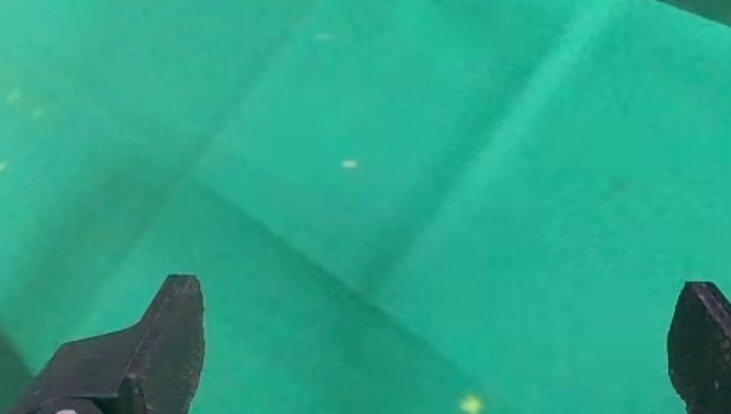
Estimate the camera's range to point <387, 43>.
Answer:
70.4 centimeters
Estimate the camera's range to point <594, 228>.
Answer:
55.3 centimeters
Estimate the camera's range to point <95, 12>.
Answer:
95.3 centimeters
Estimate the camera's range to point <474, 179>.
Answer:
61.4 centimeters
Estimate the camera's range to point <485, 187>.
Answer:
60.7 centimeters
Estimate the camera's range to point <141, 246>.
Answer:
77.7 centimeters
